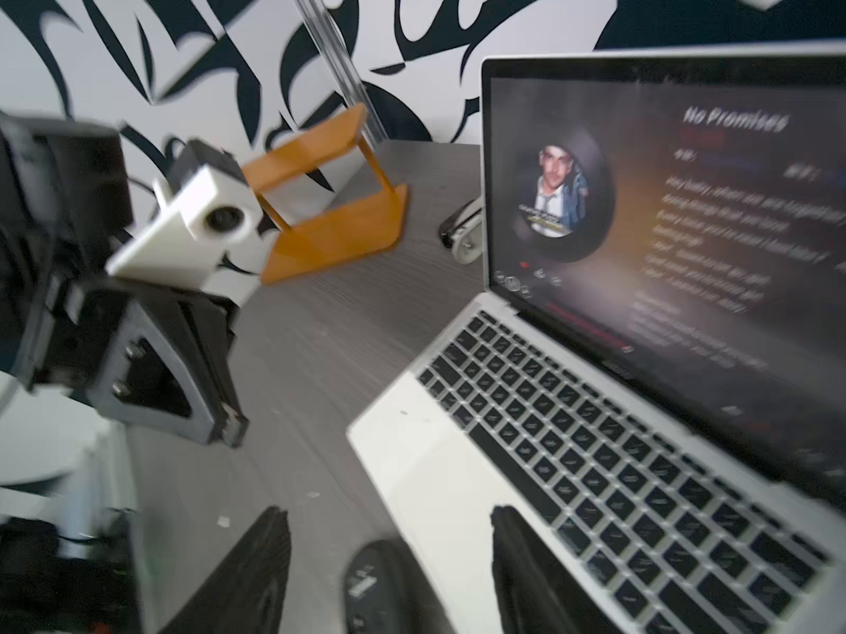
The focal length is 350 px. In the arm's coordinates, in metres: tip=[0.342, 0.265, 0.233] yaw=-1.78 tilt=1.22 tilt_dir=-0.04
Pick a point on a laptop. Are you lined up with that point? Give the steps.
Laptop: at (670, 386)
Going straight down, the gripper lands at: (526, 601)
Gap right in the picture ≈ 0.127 m
Gap up in the picture ≈ 0.106 m
Picture right, in the arm's axes = (cos(yaw), sin(yaw)) = (cos(-1.78), sin(-1.78)) = (-0.208, -0.978)
Picture up, in the arm's axes = (-sin(yaw), cos(yaw)) = (0.978, -0.208)
Move = gap right × picture right + gap up × picture up = 0.127 × (-0.208, -0.978) + 0.106 × (0.978, -0.208) = (0.077, -0.146) m
New position = tip + move = (0.342, 0.265) + (0.077, -0.146) = (0.419, 0.119) m
Distance to move = √(0.077² + (-0.146)²) = 0.165 m
Lined up (within 0.02 m)? 0.165 ≥ 0.02, so no
